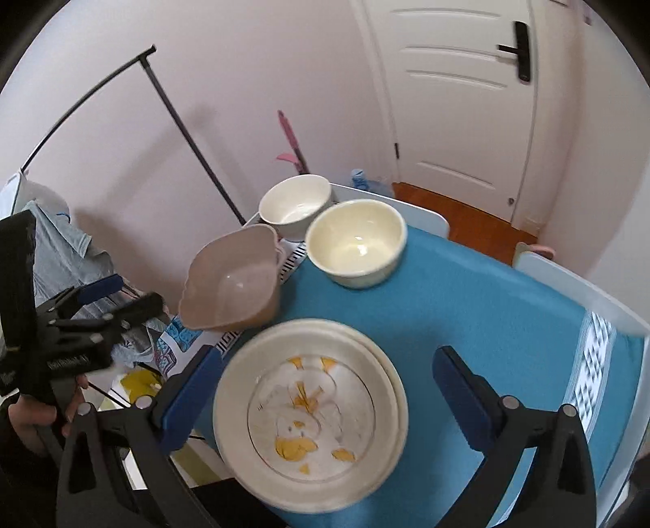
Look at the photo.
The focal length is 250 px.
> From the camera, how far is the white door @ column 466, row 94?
approximately 80.3 cm
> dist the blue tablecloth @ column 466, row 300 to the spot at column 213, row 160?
approximately 82.0 cm
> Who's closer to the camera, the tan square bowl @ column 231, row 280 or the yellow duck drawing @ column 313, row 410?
the yellow duck drawing
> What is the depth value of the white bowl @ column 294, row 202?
approximately 41.1 cm
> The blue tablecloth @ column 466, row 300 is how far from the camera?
approximately 26.6 cm
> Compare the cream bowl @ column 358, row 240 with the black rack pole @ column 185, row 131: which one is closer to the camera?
the cream bowl
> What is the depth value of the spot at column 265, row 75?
approximately 67.1 cm
